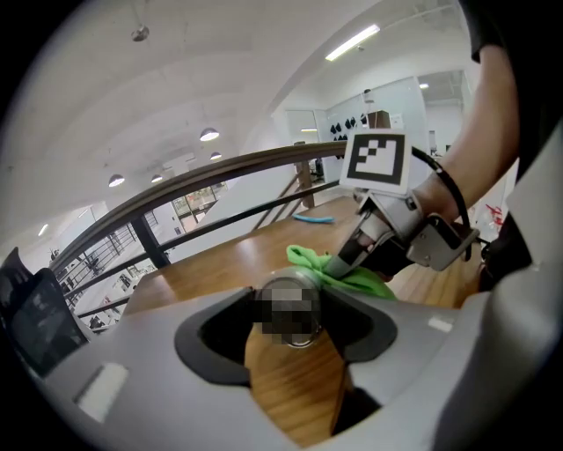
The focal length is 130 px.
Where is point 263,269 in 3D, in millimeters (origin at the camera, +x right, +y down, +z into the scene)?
(-47, 108, 294)

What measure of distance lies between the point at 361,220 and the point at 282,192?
2110 mm

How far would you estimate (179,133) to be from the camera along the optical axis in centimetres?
302.6

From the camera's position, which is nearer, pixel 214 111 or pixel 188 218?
pixel 214 111

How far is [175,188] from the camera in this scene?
0.396m

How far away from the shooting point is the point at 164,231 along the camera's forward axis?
14.092 feet

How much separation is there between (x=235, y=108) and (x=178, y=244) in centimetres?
466.8

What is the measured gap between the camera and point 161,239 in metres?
4.135

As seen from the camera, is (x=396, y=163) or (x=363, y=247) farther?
(x=363, y=247)

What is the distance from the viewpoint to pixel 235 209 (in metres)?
1.958

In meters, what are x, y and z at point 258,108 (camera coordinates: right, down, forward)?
(-0.610, -2.729, 2.511)

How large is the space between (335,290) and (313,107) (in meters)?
4.214

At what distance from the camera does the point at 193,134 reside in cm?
344.5

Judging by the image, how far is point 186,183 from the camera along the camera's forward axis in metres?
0.409

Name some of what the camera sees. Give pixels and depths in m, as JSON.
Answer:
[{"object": "cloth", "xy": [362, 282], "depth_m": 0.136}, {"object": "drink container", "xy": [289, 304], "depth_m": 0.077}]

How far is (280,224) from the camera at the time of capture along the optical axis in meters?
0.500

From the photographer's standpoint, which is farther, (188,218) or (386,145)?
(188,218)

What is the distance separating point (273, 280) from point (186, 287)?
32.9 centimetres
